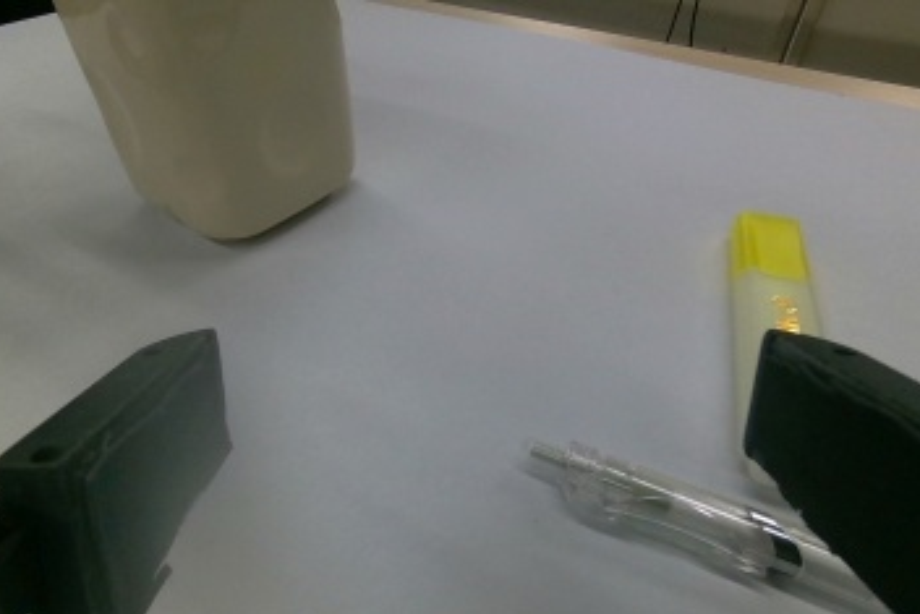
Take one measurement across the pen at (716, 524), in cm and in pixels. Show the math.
Physical size ≈ 1.5 cm
Edges: (704, 559), (725, 501)
Size in the image = sqrt((725 - 704)^2 + (559 - 501)^2) = 62 px
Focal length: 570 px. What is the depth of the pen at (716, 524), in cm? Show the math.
Depth = focal length * physical size / size in the image = 570 * 1.5 / 62 = 13.8 cm
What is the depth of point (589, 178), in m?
0.265
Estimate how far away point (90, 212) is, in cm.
25.3
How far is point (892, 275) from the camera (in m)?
0.209
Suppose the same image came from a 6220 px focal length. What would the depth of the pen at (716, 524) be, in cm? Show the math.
Depth = focal length * physical size / size in the image = 6220 * 1.5 / 62 = 150.5 cm
